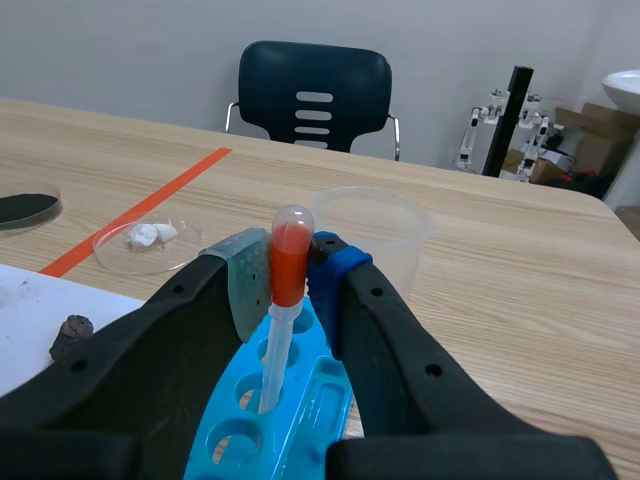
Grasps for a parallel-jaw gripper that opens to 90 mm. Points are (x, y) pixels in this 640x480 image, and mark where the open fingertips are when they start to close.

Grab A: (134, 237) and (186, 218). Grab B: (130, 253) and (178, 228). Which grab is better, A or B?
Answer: B

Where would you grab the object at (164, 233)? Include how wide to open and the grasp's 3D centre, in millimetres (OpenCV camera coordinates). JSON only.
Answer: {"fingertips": [[122, 243], [182, 232]], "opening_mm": 53, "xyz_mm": [-159, 0, 359]}

